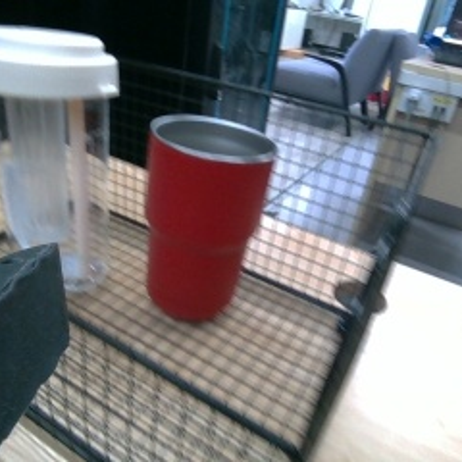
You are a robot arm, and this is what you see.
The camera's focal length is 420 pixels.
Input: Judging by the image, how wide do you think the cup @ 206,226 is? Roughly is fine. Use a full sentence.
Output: The true width of the cup @ 206,226 is 7 centimeters.
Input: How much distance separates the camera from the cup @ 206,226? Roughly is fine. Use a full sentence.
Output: The scene depth at the cup @ 206,226 is 26 centimeters.
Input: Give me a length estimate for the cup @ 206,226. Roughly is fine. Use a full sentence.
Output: Judging from the image, the cup @ 206,226 is about 15 centimeters long.
